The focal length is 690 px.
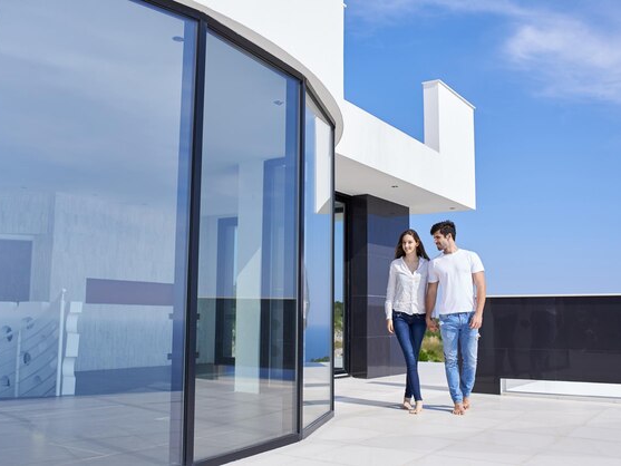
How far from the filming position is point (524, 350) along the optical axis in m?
7.41

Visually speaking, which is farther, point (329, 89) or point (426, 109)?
point (426, 109)

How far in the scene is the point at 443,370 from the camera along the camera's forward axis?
11.6 meters

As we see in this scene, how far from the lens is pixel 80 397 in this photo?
307 cm

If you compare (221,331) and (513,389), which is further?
(513,389)

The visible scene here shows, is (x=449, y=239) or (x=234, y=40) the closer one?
(x=234, y=40)

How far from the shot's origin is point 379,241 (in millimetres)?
10969

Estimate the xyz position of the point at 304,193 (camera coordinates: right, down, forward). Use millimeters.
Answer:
(-40, -284, 4934)

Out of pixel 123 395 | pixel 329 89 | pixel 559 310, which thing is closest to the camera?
pixel 123 395

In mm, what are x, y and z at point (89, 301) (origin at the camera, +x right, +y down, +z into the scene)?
(-995, 309, 3107)

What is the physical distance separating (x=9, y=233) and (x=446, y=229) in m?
4.04

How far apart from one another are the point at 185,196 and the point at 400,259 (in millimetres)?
3106

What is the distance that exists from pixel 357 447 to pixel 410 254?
225 centimetres

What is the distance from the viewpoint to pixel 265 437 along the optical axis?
4.31 m

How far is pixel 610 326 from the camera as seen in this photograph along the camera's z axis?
705cm

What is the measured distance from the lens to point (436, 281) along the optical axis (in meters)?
6.06

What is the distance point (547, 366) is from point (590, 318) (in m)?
0.67

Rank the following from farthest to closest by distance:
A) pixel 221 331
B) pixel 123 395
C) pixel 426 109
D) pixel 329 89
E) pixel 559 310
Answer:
1. pixel 426 109
2. pixel 559 310
3. pixel 329 89
4. pixel 221 331
5. pixel 123 395

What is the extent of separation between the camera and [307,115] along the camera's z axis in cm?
511

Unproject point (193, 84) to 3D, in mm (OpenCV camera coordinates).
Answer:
(-639, -812, 3759)

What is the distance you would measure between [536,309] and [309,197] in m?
3.50

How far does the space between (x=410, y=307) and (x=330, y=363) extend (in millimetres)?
939

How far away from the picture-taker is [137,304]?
3328mm
